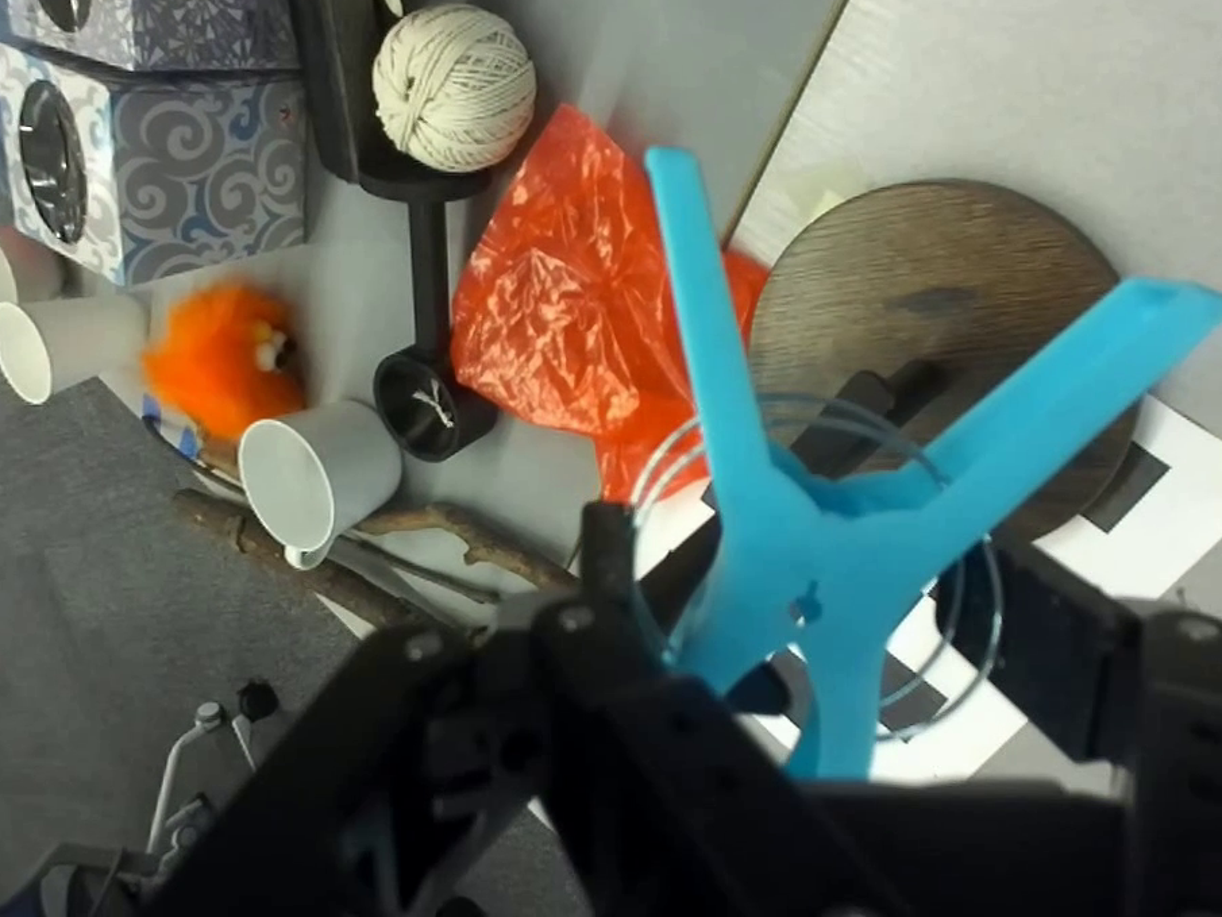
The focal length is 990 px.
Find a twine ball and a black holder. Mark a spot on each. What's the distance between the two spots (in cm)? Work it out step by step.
Twine ball: pixel (454, 87), depth ≈ 47.9 cm
Black holder: pixel (428, 270), depth ≈ 55.8 cm
Difference across the image ≈ 8.0 cm
Depth difference = 55.8 - 47.9 = 7.9 cm
Distance = sqrt(difference across the image^2 + depth difference^2) = sqrt(8.0^2 + 7.9^2) = 11.2 cm
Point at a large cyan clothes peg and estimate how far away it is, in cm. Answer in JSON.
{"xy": [832, 551], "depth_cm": 15.5}
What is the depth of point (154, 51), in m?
0.508
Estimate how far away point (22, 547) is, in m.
3.061
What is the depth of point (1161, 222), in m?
0.386
